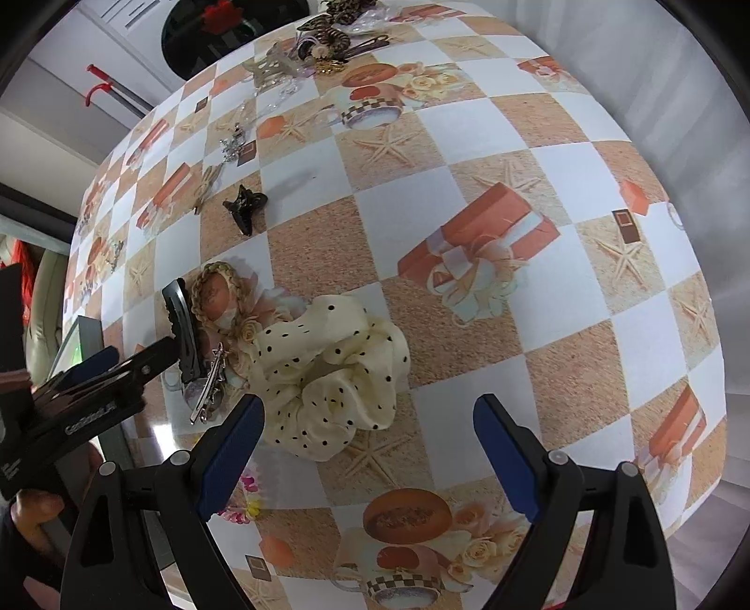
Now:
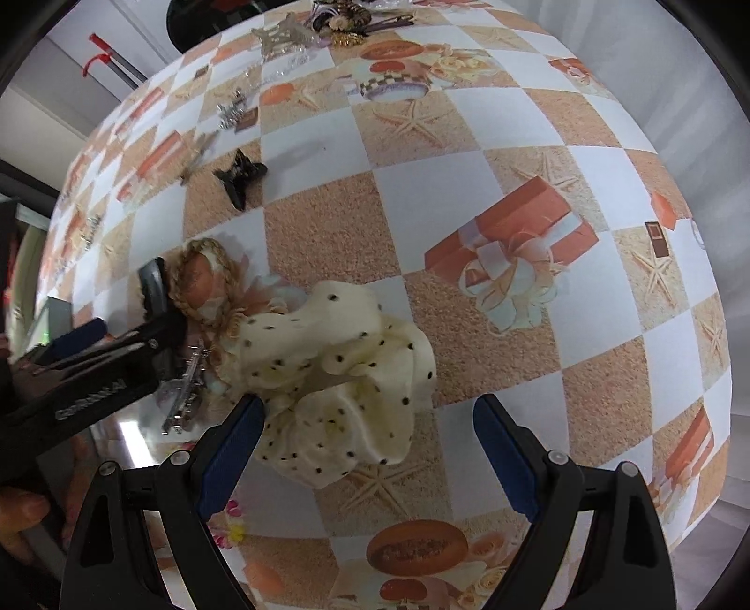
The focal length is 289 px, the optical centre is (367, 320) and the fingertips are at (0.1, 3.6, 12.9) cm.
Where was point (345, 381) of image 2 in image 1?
[342, 368]
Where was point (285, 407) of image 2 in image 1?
[293, 396]
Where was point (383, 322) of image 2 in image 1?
[368, 322]
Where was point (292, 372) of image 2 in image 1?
[302, 366]
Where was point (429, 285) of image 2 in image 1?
[402, 288]
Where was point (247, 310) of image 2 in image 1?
[258, 318]
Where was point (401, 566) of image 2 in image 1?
[393, 533]
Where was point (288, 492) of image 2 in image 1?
[295, 467]
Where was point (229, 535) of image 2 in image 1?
[247, 511]
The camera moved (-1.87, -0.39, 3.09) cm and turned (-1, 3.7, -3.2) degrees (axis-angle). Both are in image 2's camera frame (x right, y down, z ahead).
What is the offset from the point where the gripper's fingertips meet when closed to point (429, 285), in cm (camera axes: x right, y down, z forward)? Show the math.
Match in image 1: (402, 288)
Lens distortion: small
With the camera's turn undone = (402, 288) rotated by (1, -3.7, 3.2) degrees = (385, 285)
Disparity in x = 385 - 429 = -44 px
Pixels from centre = 385 - 367 = 18 px
Depth = (focal length · move right - pixels from centre · move ahead) / disparity = (289 · (-1.87) - 18 · 3.09) / (-44) = (-540.43 - 55.62) / (-44) = -596.05 / (-44) = 13.5 cm
Right of the camera = (x - centre x) · depth / focal length = (429 - 367) · 13.5 / 289 = 2.9 cm
Down from the camera = (y - centre y) · depth / focal length = (285 - 320) · 13.5 / 289 = -1.6 cm
Offset = (right, down, depth) - fingertips = (2.9, -1.6, 13.5) - (0.1, 3.6, 12.9) = (2.8, -5.2, 0.6) cm
Would the fingertips close on that exact spot? no
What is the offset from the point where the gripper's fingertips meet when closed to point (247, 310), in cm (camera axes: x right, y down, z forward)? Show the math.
Match in image 1: (258, 318)
Lens distortion: small
With the camera's turn undone = (258, 318) rotated by (1, -3.7, 3.2) degrees = (237, 306)
Disparity in x = 237 - 247 = -10 px
Pixels from centre = 237 - 367 = -130 px
Depth = (focal length · move right - pixels from centre · move ahead) / disparity = (289 · (-1.87) - (-130) · 3.09) / (-10) = (-540.43 - (-401.7)) / (-10) = -138.73 / (-10) = 13.9 cm
Right of the camera ≈ -6.1 cm
Down from the camera ≈ -0.5 cm
Offset = (right, down, depth) - fingertips = (-6.1, -0.5, 13.9) - (0.1, 3.6, 12.9) = (-6.2, -4.1, 1.0) cm
Would the fingertips close on that exact spot? no
